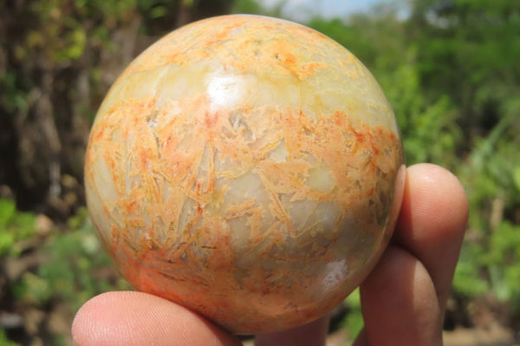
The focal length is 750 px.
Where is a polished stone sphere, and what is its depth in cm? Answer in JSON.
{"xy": [246, 171], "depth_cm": 14.2}
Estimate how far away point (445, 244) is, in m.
0.176
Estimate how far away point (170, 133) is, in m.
0.144
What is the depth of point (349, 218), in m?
0.147
